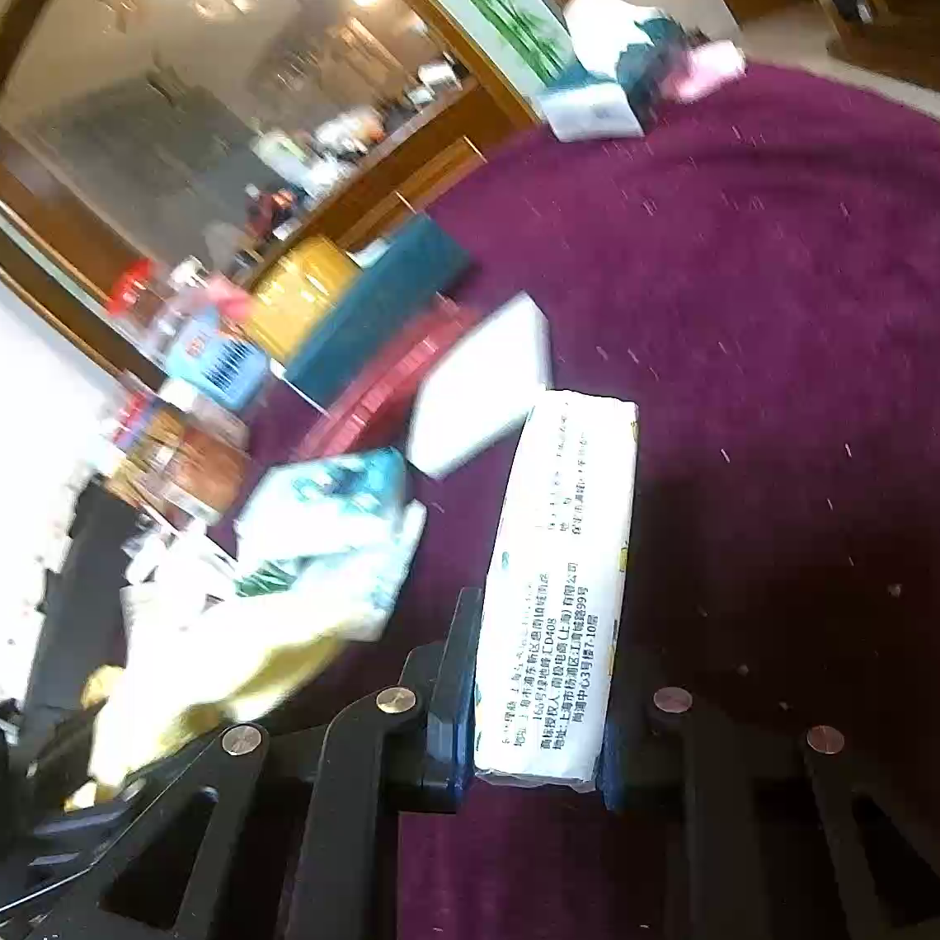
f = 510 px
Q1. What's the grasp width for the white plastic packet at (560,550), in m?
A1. 0.025 metres

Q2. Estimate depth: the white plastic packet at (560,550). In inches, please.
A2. 3.8 inches

